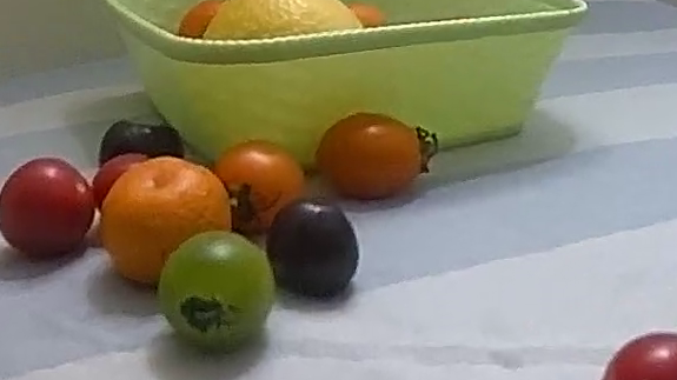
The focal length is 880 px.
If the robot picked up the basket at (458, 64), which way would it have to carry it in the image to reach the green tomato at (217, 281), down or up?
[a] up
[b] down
[b]

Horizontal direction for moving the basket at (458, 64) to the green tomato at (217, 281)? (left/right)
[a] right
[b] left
[b]

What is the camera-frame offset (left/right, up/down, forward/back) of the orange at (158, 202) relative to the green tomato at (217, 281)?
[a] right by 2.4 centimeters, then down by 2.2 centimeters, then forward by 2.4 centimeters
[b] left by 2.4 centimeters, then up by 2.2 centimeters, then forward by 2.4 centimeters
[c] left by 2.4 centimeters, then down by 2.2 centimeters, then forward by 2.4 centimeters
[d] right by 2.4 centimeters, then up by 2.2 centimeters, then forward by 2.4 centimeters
[b]

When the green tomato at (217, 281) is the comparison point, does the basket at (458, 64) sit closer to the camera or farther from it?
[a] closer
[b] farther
[b]

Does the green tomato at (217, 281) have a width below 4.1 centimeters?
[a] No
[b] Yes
[b]

